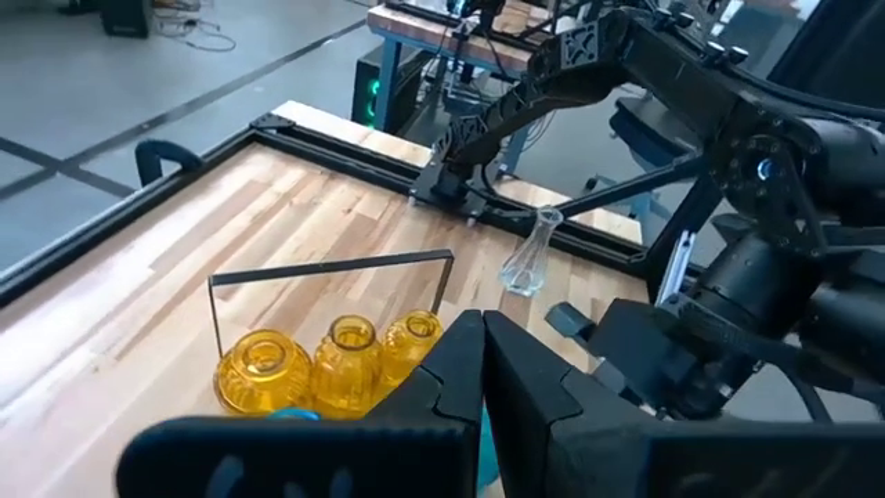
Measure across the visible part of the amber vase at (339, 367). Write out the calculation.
True size ≈ 5.1 cm
Endpoints: (314, 367), (379, 367)
Apparent size = 379 - 314 = 65 px
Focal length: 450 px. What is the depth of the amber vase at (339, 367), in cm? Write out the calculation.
Depth = focal length * true size / apparent size = 450 * 5.1 / 65 = 35.3 cm
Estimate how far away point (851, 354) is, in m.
0.216
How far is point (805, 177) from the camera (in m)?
0.239
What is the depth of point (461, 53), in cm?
165.8
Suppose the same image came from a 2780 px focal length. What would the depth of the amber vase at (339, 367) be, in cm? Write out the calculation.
Depth = focal length * true size / apparent size = 2780 * 5.1 / 65 = 218.1 cm
